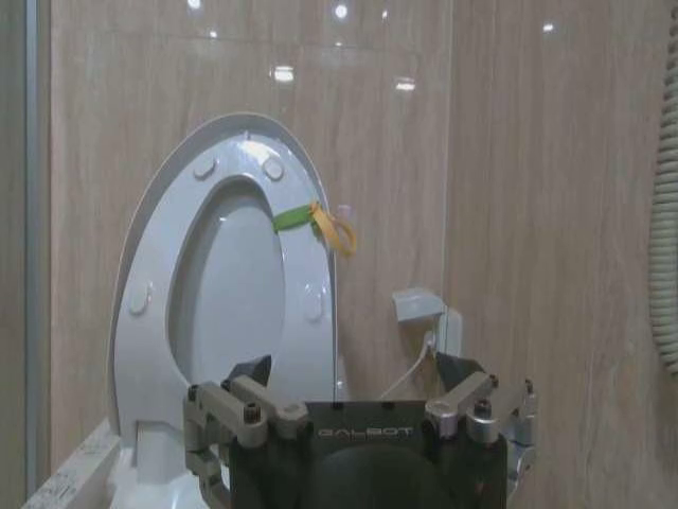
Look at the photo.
Query: please estimate depth for point column 129, row 69
Give it in metres. Answer in JSON.
Result: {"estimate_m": 0.919}
Query: What's the camera depth reading for point column 504, row 112 in metres? Answer in JSON.
Result: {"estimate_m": 0.646}
Query: How far away does point column 601, row 313 sit from the point where this was shot in metres? Answer in JSON.
Result: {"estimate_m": 0.398}
Query: Point column 47, row 83 is how far from the camera in metres? Answer in JSON.
Result: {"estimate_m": 0.912}
